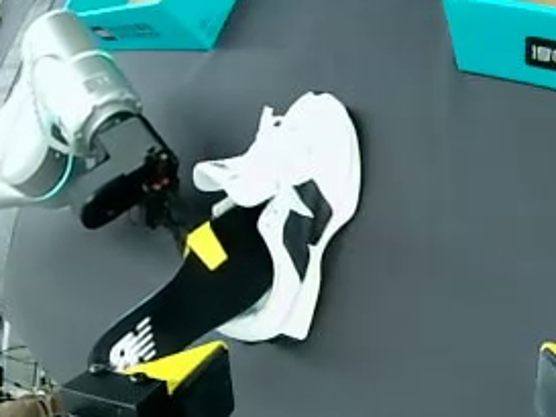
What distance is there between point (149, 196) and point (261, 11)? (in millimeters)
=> They're about 378 millimeters apart.
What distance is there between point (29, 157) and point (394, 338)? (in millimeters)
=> They're about 458 millimeters apart.
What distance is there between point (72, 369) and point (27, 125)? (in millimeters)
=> They're about 471 millimeters apart.
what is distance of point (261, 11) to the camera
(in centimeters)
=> Depth: 63 centimeters.
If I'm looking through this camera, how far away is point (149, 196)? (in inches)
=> It's roughly 17 inches from the lens.
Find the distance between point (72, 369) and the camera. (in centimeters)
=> It's 69 centimeters away.
